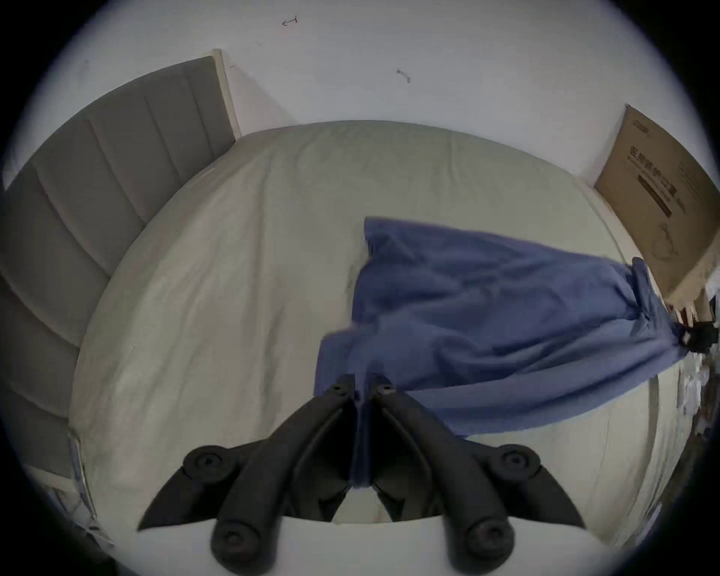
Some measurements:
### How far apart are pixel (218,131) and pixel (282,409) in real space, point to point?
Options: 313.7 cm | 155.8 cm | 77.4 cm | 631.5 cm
77.4 cm

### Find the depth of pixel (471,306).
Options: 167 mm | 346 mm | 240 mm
167 mm

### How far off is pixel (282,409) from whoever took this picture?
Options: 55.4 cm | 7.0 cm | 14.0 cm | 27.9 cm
14.0 cm

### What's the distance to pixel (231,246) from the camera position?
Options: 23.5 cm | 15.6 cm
23.5 cm

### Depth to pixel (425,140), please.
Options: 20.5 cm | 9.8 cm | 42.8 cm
42.8 cm

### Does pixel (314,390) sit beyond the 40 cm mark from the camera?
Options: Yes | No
No

